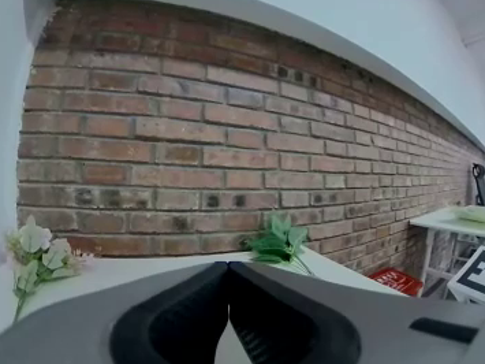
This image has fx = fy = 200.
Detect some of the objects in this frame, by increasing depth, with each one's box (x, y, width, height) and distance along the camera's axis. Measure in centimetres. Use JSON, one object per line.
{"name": "white artificial flower", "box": [42, 239, 29, 31], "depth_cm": 30.5}
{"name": "green leafy plant", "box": [245, 215, 68, 60], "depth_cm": 48.6}

